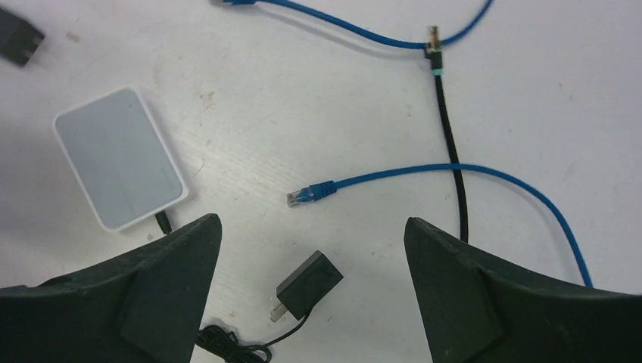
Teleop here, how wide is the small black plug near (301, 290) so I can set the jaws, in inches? 1.1in
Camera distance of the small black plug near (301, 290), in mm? 253mm
